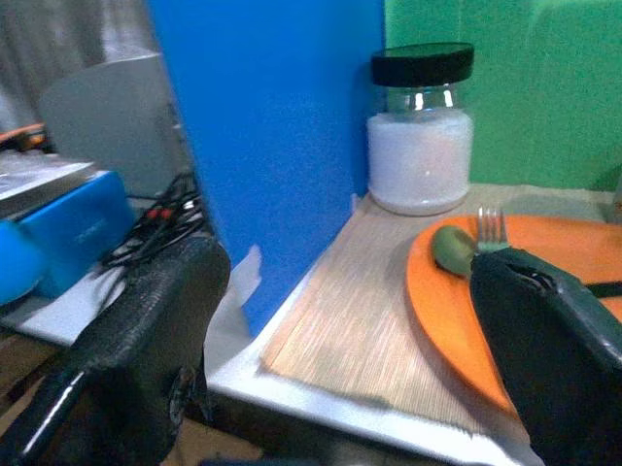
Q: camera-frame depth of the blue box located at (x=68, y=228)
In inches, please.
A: 15.2 in
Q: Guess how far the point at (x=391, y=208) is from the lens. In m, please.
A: 0.428 m
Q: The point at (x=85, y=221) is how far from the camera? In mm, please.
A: 403 mm
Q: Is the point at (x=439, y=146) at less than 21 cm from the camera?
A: Nope
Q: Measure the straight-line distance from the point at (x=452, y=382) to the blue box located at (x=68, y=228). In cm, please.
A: 36.8 cm
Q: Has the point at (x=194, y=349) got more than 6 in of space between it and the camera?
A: Nope
